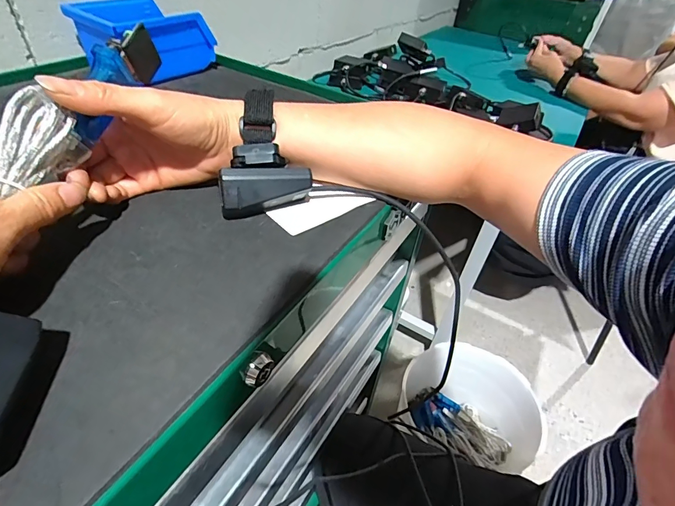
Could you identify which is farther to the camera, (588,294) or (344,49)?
(344,49)

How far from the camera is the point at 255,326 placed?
0.22 m

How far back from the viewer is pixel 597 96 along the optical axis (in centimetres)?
91.9

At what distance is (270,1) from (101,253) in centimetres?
77.5

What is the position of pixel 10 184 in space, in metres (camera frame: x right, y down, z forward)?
(-0.185, -0.038, 0.221)

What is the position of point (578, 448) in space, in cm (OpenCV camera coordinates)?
(68.2, 55.4, 106.8)

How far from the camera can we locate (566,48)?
110.6cm

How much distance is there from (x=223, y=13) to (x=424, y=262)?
43.60 inches

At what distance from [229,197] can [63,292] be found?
12.0 centimetres

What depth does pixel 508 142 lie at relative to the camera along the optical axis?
0.32 meters

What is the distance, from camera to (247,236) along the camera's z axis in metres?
0.29

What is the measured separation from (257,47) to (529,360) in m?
1.24

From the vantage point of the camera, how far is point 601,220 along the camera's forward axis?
0.807ft

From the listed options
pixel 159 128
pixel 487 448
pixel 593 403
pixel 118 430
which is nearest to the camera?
pixel 118 430

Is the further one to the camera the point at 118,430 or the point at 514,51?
the point at 514,51

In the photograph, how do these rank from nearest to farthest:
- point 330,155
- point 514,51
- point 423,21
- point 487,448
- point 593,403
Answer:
point 330,155 → point 487,448 → point 593,403 → point 514,51 → point 423,21

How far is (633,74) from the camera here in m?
1.08

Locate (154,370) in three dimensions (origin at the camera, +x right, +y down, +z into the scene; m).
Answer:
(-0.095, 0.061, 0.198)

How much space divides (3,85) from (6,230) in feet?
1.31

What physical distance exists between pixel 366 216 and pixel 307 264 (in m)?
0.08

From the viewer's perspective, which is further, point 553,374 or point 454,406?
point 553,374

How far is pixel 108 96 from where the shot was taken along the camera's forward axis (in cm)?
24.0

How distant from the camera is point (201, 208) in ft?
1.03
